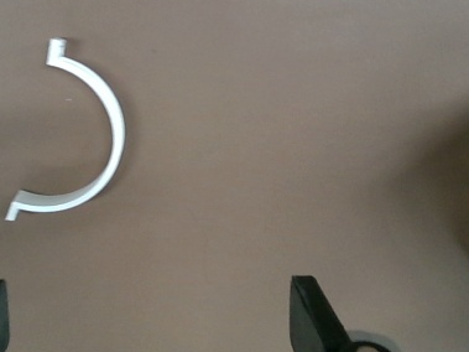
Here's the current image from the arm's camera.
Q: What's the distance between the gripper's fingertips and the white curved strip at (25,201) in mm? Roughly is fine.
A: Looks like 366 millimetres.
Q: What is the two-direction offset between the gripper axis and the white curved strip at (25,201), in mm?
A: It's 153 millimetres left and 64 millimetres down.
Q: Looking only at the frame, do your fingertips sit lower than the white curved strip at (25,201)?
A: Yes.
